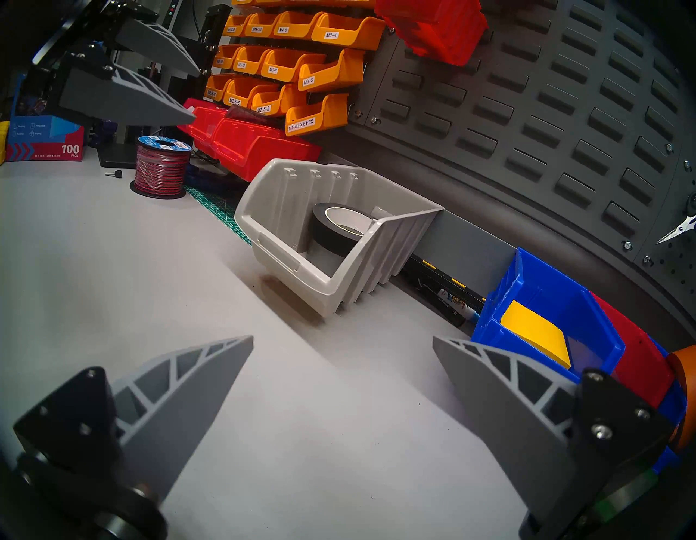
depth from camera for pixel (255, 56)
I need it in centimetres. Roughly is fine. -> Around 50 centimetres.
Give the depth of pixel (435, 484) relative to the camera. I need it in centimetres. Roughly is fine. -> Around 19 centimetres.
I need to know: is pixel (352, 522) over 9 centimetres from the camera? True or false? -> True.
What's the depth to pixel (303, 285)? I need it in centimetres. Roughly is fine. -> Around 25 centimetres.
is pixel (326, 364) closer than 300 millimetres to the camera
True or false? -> True.
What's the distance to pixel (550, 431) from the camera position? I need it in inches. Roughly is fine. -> Around 2 inches.
